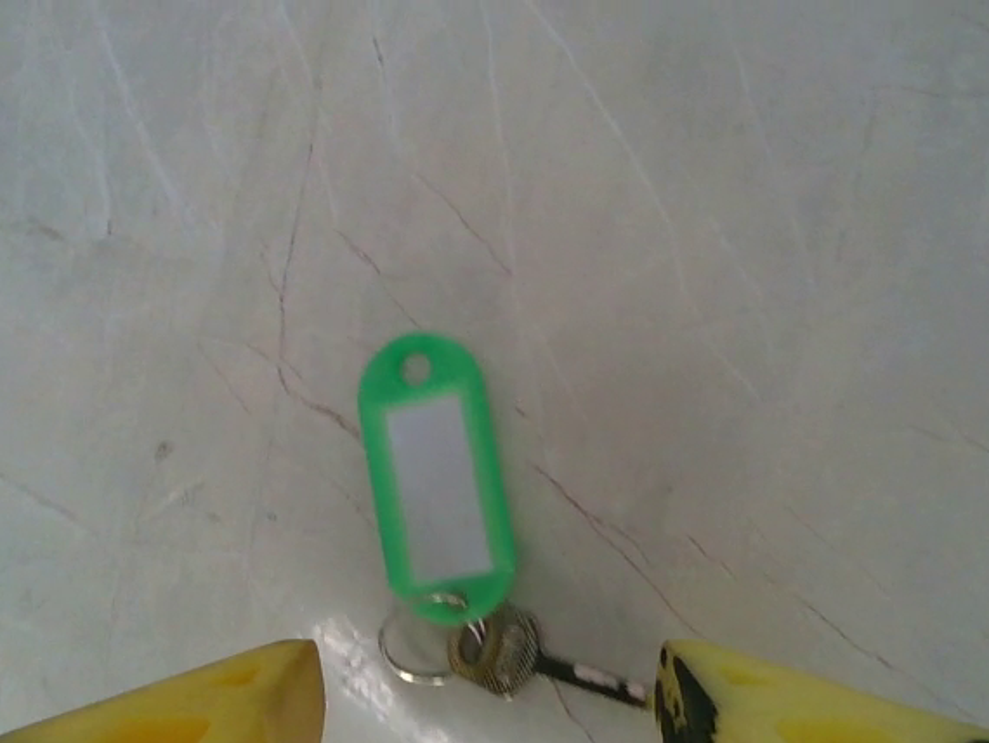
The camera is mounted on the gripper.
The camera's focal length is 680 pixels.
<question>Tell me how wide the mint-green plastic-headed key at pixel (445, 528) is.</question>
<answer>21mm</answer>
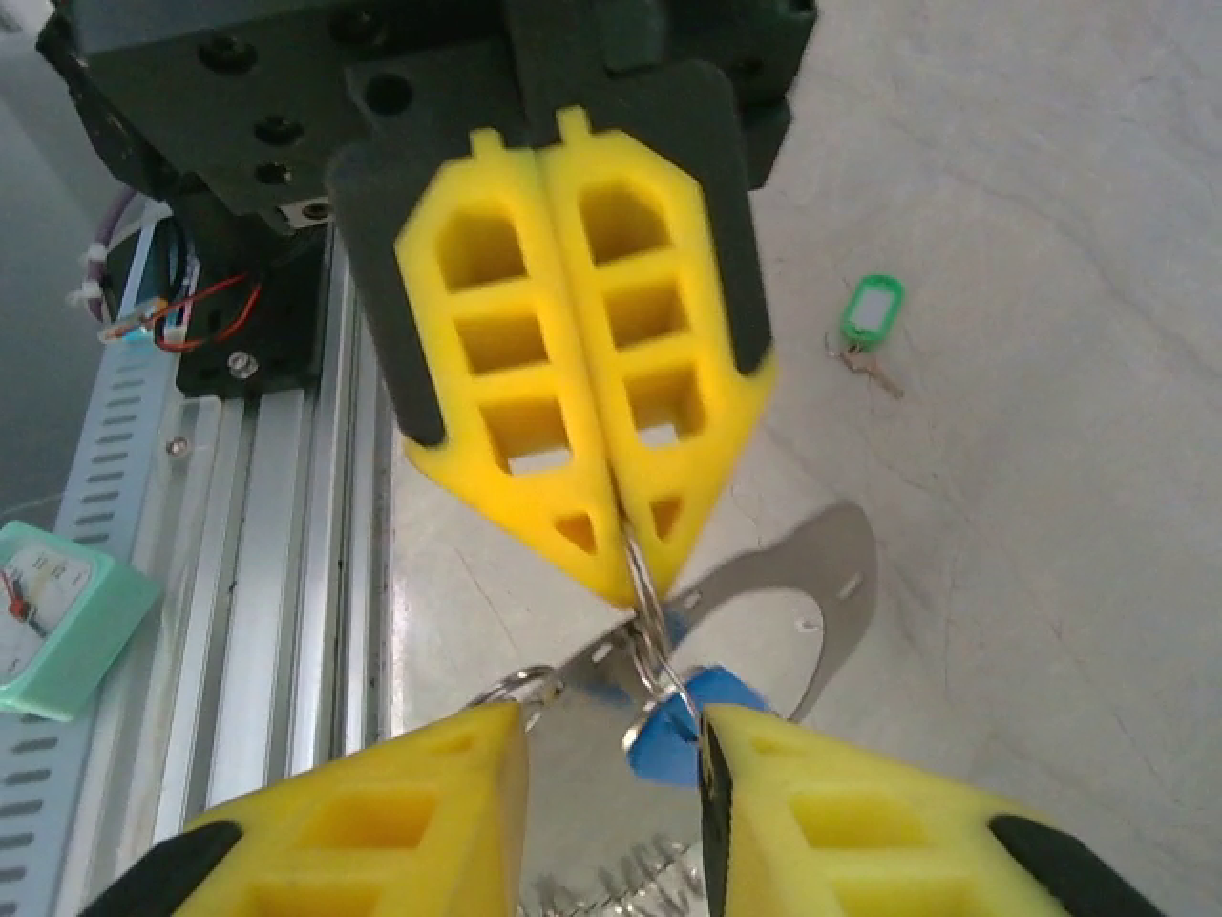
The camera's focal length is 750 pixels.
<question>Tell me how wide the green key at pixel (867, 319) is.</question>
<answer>22mm</answer>
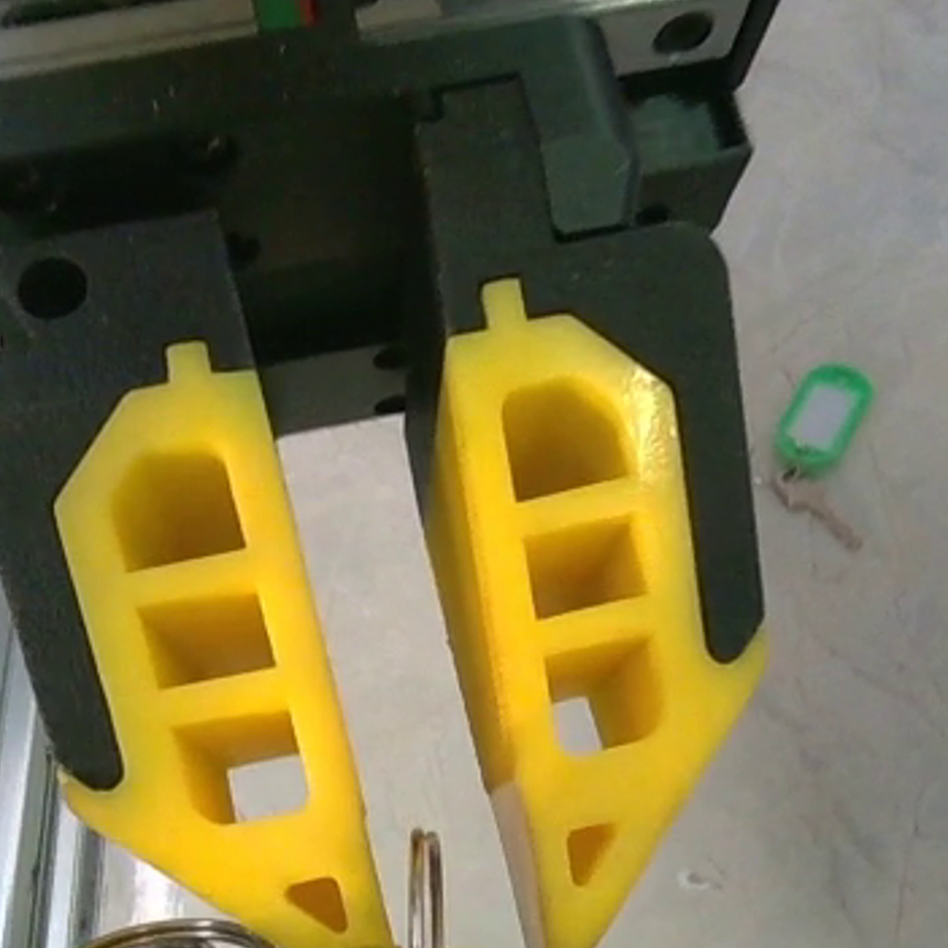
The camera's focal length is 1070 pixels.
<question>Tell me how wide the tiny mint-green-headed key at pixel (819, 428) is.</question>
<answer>22mm</answer>
